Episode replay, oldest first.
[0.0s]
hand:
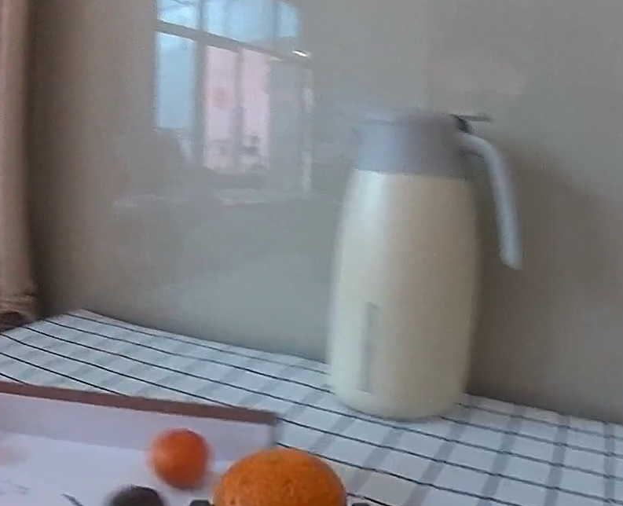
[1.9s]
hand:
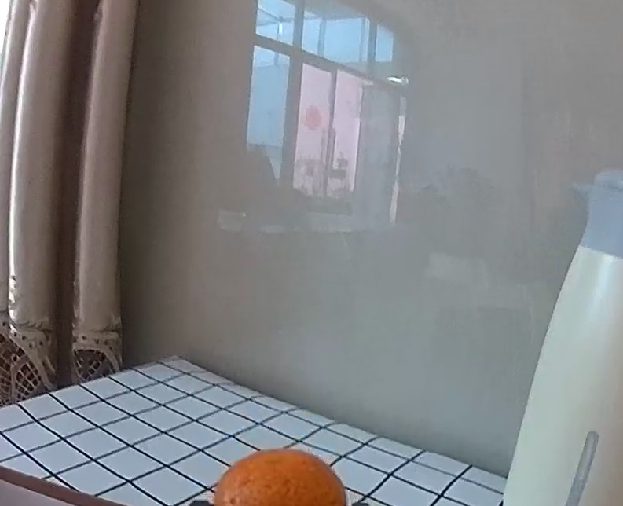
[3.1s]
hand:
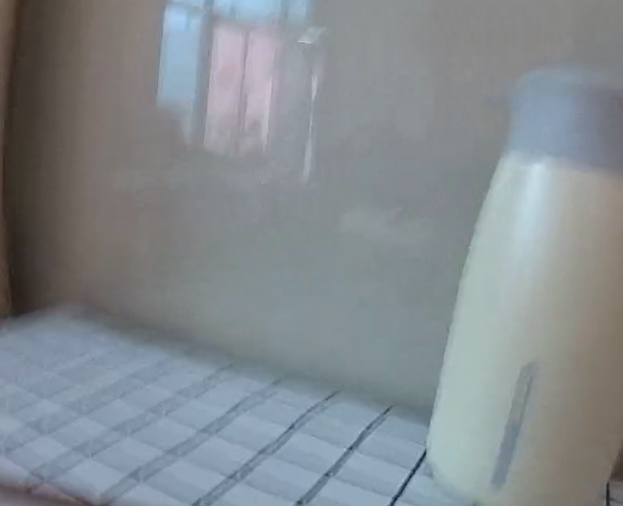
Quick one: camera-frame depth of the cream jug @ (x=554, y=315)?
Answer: Around 12.0 in.
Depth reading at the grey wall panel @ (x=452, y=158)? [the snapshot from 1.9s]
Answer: Around 20.4 in.
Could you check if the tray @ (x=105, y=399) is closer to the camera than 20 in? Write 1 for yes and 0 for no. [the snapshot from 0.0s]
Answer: 1
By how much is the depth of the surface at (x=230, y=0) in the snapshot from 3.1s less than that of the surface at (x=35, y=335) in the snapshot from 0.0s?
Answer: 7.2 in.
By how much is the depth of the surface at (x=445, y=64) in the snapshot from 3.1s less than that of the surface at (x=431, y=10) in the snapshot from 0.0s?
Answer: 5.2 in.
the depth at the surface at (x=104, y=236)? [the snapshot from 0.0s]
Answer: Around 31.4 in.
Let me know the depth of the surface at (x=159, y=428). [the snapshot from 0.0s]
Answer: Around 16.3 in.
